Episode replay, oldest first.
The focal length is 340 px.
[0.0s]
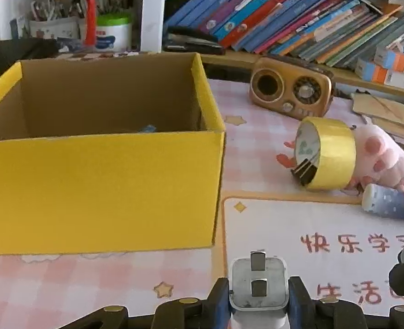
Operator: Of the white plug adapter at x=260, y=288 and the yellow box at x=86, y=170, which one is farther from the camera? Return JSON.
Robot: {"value": "yellow box"}
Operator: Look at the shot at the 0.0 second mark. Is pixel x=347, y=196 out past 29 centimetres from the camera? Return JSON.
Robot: {"value": true}
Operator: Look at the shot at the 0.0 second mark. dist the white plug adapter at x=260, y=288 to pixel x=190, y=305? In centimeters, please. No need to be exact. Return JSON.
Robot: {"value_cm": 3}
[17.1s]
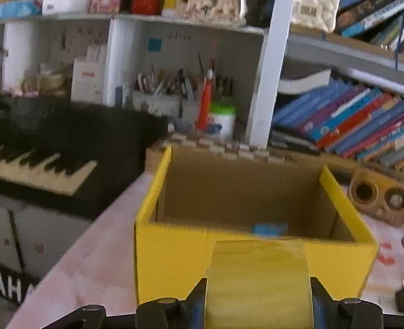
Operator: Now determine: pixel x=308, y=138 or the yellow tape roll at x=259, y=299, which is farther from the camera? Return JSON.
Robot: {"value": "pixel x=308, y=138"}
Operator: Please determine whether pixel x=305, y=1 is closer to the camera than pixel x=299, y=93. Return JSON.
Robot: {"value": true}
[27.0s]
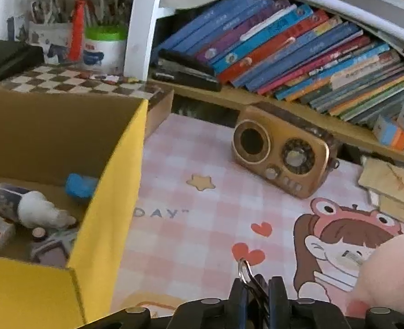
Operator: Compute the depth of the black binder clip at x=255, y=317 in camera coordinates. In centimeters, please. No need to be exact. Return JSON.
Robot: {"value_cm": 11}
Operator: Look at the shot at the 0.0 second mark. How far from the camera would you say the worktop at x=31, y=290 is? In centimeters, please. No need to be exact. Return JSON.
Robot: {"value_cm": 25}
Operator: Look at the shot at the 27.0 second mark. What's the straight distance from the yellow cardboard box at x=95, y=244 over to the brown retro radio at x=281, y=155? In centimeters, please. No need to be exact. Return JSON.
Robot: {"value_cm": 29}
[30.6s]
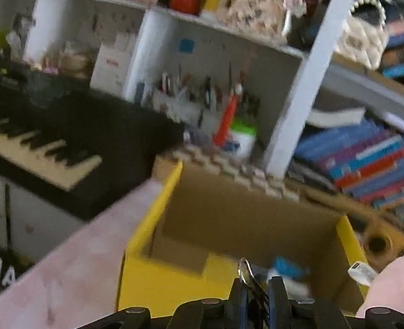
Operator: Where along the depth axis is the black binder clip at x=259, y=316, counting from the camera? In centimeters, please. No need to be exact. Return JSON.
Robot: {"value_cm": 11}
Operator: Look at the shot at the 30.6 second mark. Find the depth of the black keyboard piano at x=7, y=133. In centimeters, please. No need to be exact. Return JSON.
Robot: {"value_cm": 60}
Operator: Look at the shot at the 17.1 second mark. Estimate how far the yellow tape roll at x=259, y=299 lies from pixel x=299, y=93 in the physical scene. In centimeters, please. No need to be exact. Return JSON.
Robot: {"value_cm": 76}
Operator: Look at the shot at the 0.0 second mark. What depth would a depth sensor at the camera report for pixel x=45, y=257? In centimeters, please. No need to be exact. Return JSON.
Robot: {"value_cm": 28}
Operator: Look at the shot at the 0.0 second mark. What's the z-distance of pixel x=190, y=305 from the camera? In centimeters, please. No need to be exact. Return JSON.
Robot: {"value_cm": 10}
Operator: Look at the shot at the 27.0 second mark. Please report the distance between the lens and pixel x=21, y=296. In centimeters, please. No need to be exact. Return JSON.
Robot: {"value_cm": 15}
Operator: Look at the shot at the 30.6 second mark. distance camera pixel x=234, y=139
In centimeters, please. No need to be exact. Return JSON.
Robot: {"value_cm": 78}
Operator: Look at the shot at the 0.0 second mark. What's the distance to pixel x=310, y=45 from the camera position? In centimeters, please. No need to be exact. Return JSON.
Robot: {"value_cm": 72}
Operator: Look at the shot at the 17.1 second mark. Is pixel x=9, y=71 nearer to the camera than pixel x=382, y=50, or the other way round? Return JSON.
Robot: {"value": "pixel x=382, y=50"}
